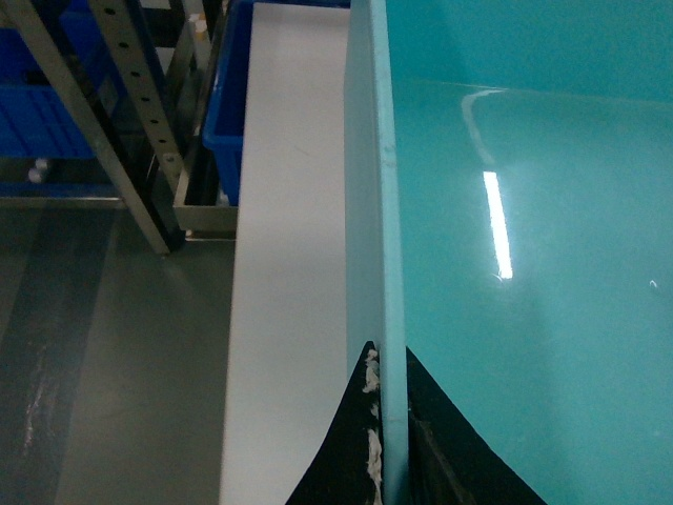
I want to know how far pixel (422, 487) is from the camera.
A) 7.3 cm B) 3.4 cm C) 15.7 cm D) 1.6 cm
A
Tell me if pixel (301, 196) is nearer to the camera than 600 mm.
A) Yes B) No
A
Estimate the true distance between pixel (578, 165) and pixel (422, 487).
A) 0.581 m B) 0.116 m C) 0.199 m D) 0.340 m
C
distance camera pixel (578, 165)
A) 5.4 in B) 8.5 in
B
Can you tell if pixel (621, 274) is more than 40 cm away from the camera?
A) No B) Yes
A
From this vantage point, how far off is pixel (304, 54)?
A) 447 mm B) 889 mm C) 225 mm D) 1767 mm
A
